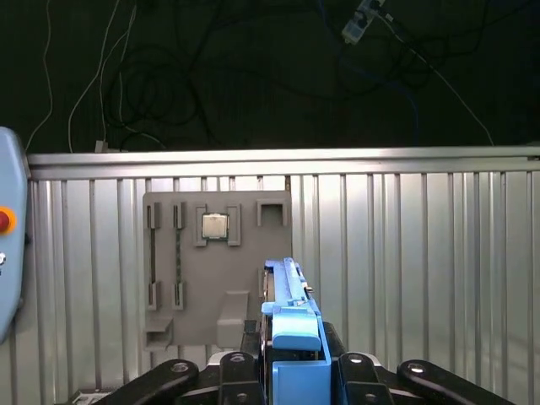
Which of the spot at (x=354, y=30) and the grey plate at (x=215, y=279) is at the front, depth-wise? That would be the grey plate at (x=215, y=279).
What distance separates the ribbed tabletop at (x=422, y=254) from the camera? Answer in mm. Estimated at 485 millimetres.
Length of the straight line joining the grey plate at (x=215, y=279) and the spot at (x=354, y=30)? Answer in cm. They're about 122.6 centimetres apart.
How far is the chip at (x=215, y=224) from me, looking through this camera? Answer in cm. Approximately 45.6 centimetres.
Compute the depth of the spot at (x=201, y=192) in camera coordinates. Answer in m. It's roughly 0.466 metres from the lens.
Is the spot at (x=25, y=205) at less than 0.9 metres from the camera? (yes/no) yes
